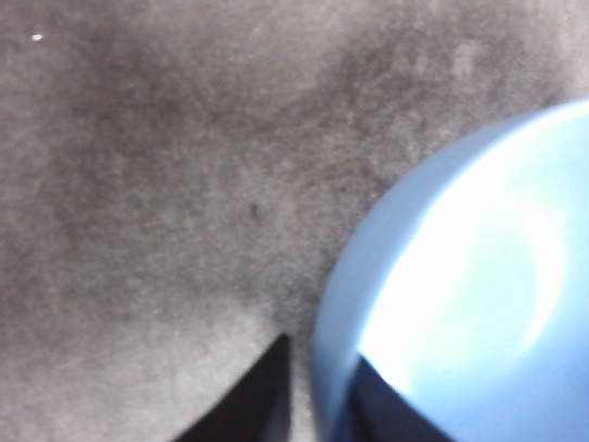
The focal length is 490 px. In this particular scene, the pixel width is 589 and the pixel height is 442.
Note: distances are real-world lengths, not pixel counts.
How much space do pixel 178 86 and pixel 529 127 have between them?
0.08 metres

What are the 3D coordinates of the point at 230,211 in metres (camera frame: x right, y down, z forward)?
(-0.017, -0.003, 0.134)

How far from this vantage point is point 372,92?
0.479 ft

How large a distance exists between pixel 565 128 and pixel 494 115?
54 mm

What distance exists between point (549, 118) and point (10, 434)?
5.44 inches

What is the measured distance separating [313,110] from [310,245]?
0.126ft

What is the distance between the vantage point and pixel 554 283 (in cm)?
15.6

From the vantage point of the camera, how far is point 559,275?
155 mm

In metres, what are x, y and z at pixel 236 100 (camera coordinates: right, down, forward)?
(-0.015, -0.031, 0.130)

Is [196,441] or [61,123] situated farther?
[61,123]

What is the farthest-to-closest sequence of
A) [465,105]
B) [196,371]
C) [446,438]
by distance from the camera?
1. [465,105]
2. [196,371]
3. [446,438]

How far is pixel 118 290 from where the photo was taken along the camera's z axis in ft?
0.41

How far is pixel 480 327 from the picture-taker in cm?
15.4

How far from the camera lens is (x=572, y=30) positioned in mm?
176

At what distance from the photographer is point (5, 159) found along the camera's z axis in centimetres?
11.1

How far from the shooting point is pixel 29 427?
121mm

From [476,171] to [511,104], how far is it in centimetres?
9.6

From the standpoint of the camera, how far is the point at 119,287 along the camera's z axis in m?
0.12

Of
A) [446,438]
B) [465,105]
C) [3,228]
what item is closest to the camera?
[446,438]

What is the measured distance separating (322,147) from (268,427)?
8.1cm

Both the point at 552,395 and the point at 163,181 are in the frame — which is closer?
the point at 163,181

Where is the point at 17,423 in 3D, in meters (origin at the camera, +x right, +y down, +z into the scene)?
(-0.066, 0.048, 0.120)

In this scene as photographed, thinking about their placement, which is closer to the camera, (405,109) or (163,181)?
(163,181)
